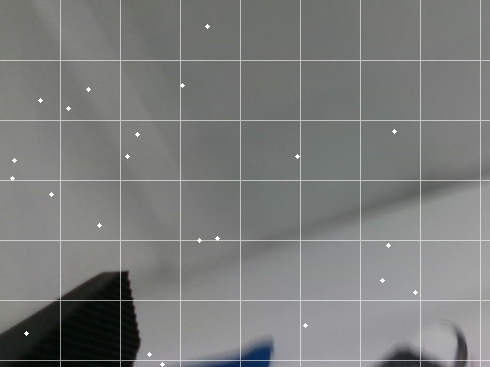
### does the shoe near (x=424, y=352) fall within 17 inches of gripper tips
yes

